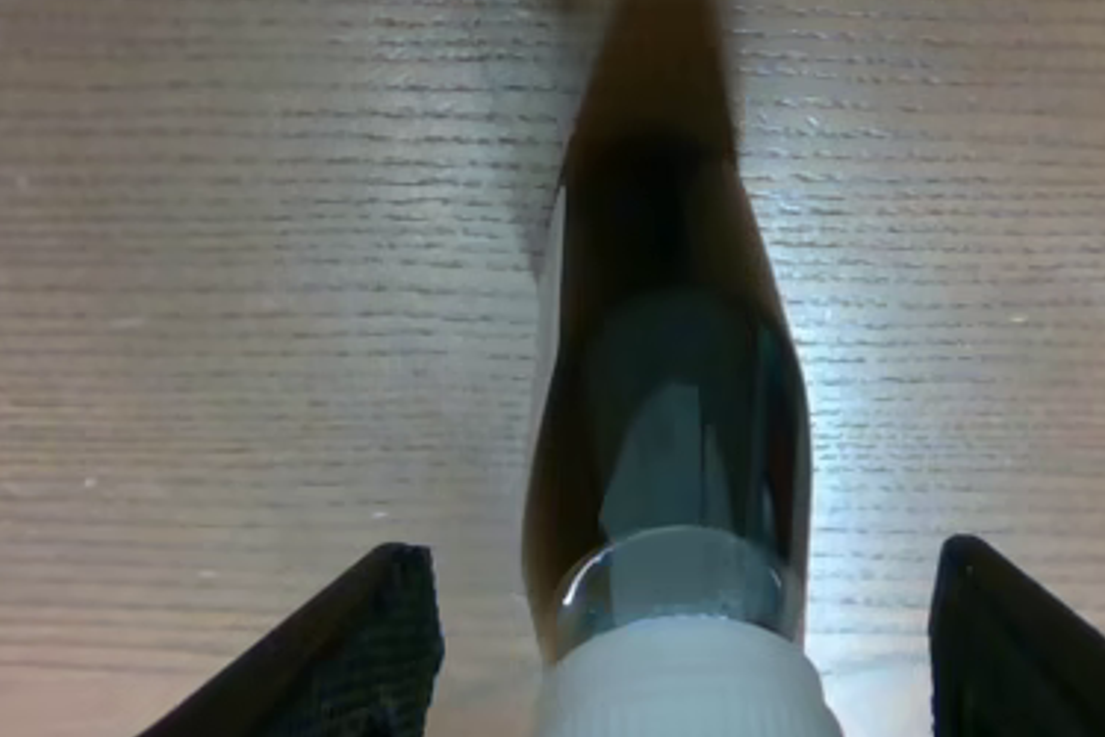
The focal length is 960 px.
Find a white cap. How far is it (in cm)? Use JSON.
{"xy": [682, 694], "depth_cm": 7.9}
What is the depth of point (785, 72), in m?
0.157
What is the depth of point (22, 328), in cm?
17.4
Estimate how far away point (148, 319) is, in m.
0.174
